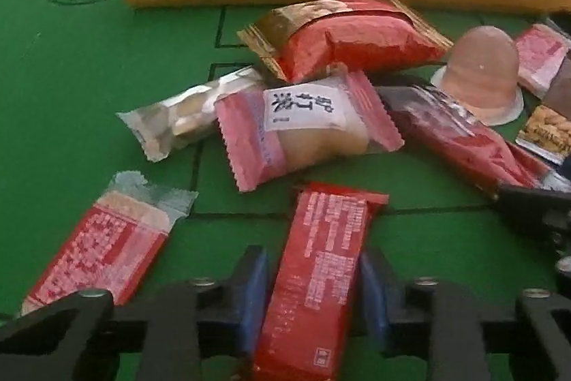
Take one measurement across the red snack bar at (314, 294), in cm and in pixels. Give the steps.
Real size ≈ 2.3 cm
Endpoints: (274, 284), (350, 303)
Size in the image = √((350 - 274)² + (303 - 284)²) = 78 px
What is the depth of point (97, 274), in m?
0.16
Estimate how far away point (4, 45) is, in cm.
27.7
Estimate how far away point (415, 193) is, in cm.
20.3
